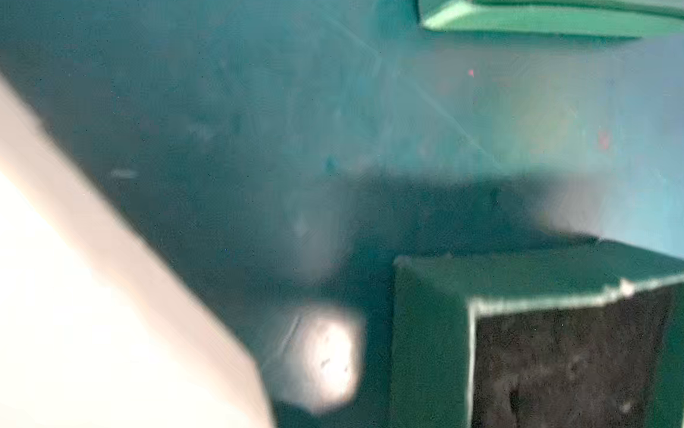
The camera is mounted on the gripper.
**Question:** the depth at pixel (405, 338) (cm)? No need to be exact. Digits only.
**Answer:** 10

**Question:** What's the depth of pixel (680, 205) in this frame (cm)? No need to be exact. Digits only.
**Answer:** 13

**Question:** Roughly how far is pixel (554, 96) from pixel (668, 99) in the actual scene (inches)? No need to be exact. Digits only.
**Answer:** 2

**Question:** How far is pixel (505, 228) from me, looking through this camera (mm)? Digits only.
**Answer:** 107

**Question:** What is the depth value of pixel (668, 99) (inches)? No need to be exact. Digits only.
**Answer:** 5

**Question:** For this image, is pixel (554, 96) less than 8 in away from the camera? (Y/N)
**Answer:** Y

